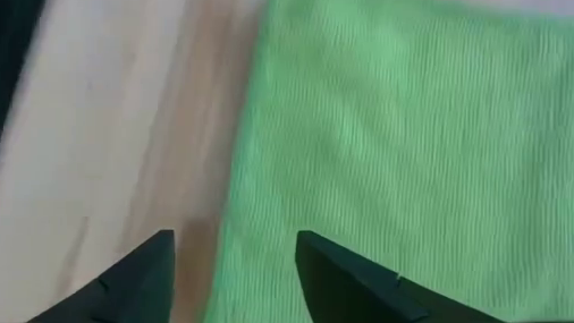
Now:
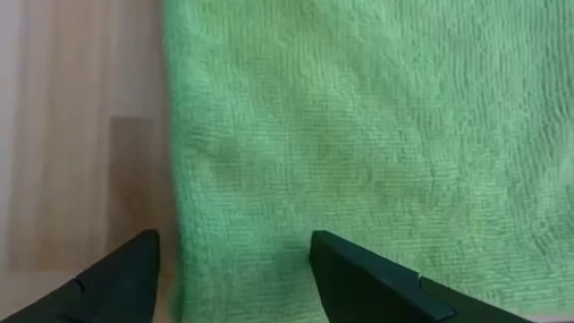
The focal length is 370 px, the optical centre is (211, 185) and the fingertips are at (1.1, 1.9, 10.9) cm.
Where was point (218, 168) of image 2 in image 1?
[247, 246]
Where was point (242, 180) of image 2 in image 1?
[261, 262]
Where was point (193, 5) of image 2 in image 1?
[255, 142]
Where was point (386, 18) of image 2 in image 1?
[388, 174]
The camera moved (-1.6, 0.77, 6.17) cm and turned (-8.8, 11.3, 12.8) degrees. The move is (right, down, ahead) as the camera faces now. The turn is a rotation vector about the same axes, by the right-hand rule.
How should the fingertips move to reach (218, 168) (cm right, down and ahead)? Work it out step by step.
Same point in image 1: (247, 246)
Lens distortion: small
With the camera's turn undone = (247, 246) rotated by (8.8, -11.3, -12.8) degrees = (180, 188)
Disparity in x = 180 - 218 = -38 px
Pixels from centre = 180 - 211 = -31 px
Depth = (focal length * move right - pixels from centre * move ahead) / disparity = (370 * (-1.6) - (-31) * 6.17) / (-38) = (-592 - (-191.27)) / (-38) = -400.73 / (-38) = 10.5 cm
Right of the camera = (x - centre x) * depth / focal length = (218 - 211) * 10.5 / 370 = 0.2 cm
Down from the camera = (y - centre y) * depth / focal length = (168 - 185) * 10.5 / 370 = -0.5 cm
From the fingertips = (right, down, depth) - fingertips = (0.2, -0.5, 10.5) - (1.1, 1.9, 10.9) = (-0.9, -2.4, -0.4) cm
Would closing now pinch that exact spot? no
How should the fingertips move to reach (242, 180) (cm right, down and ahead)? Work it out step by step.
Same point in image 1: (261, 262)
Lens distortion: small
With the camera's turn undone = (261, 262) rotated by (8.8, -11.3, -12.8) degrees = (197, 199)
Disparity in x = 197 - 242 = -45 px
Pixels from centre = 197 - 211 = -14 px
Depth = (focal length * move right - pixels from centre * move ahead) / disparity = (370 * (-1.6) - (-14) * 6.17) / (-45) = (-592 - (-86.38)) / (-45) = -505.62 / (-45) = 11.2 cm
Right of the camera = (x - centre x) * depth / focal length = (242 - 211) * 11.2 / 370 = 0.9 cm
Down from the camera = (y - centre y) * depth / focal length = (180 - 185) * 11.2 / 370 = -0.2 cm
From the fingertips = (right, down, depth) - fingertips = (0.9, -0.2, 11.2) - (1.1, 1.9, 10.9) = (-0.2, -2.1, 0.3) cm
Would closing now pinch that exact spot? maybe
